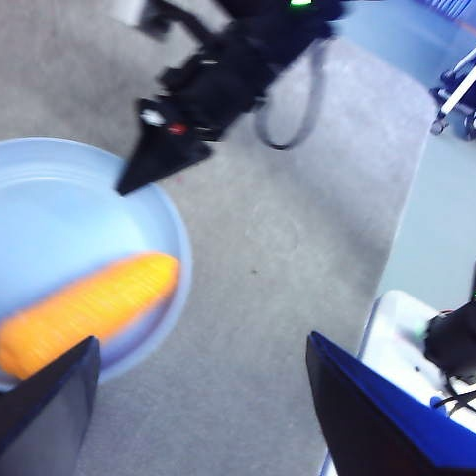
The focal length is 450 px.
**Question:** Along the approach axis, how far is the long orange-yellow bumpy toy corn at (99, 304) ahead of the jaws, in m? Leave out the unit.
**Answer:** 0.202

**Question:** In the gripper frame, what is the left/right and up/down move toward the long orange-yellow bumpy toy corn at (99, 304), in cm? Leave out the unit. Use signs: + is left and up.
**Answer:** (8.2, -9.9)

